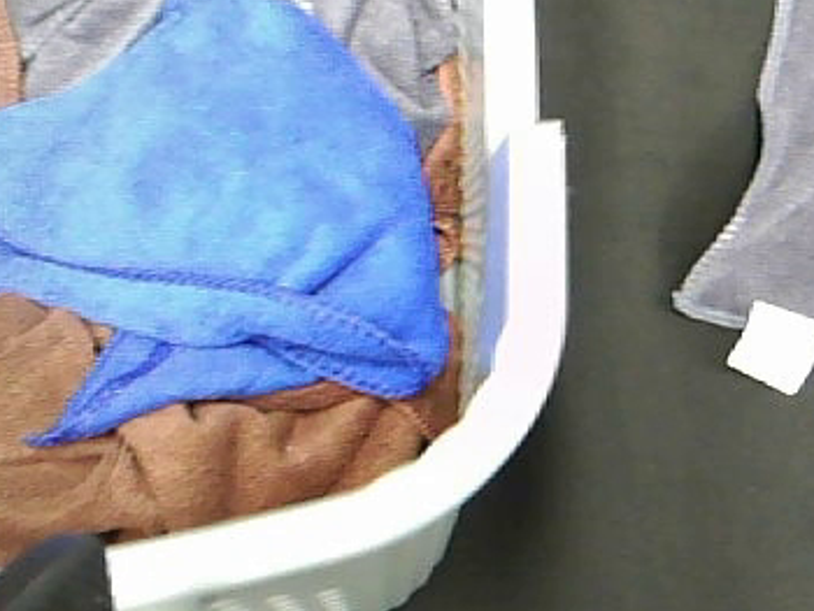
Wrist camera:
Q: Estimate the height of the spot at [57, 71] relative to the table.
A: It's 39 mm up.
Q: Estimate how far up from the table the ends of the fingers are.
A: I'd estimate 242 mm.
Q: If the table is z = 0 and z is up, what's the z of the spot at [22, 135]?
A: Its height is 47 mm.
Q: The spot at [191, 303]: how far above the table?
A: Its height is 53 mm.
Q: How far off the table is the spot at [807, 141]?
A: It's 0 mm up.
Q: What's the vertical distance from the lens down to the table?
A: The camera is at 366 mm.
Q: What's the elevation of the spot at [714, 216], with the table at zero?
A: Its height is 0 mm.
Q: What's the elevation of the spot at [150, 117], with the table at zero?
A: Its height is 53 mm.
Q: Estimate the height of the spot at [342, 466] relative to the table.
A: Its height is 42 mm.
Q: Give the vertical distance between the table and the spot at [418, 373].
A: It's 53 mm up.
